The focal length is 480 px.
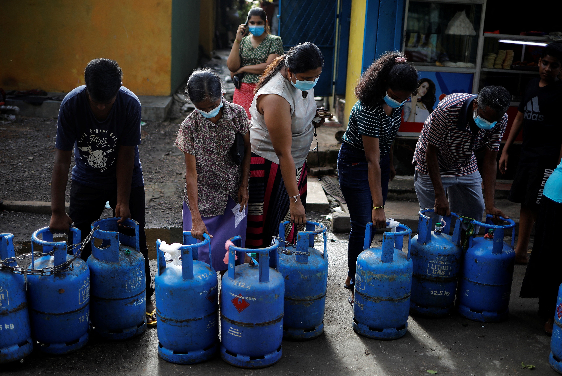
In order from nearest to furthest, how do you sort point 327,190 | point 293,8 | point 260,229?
point 260,229
point 327,190
point 293,8

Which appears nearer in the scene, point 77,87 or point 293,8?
point 77,87

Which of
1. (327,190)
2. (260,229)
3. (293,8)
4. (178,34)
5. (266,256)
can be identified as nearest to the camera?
(266,256)

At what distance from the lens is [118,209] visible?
3.05m

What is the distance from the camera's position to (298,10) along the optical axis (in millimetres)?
7832

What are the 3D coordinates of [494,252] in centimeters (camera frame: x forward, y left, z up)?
(327, -145, -44)

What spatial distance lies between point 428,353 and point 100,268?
209 cm

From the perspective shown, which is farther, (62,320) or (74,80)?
(74,80)

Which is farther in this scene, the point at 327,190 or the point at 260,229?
the point at 327,190

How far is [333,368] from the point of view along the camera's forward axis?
2852mm

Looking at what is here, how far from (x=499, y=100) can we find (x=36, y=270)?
297 cm

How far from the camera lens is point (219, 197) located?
9.96 ft

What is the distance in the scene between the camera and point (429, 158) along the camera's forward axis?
3531mm

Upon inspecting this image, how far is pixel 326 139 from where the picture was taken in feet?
23.6

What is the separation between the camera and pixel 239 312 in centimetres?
268

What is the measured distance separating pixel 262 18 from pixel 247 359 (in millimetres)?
4385

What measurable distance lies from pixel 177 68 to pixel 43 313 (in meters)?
7.52

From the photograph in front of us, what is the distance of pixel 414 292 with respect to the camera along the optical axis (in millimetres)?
3432

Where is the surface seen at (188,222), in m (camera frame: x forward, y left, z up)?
(3.07, 0.59, -0.22)

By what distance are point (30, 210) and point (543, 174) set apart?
508cm

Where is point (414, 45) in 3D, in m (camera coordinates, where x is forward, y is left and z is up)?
(5.83, -1.62, 1.73)

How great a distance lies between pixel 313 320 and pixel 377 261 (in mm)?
560

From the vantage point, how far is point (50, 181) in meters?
5.85
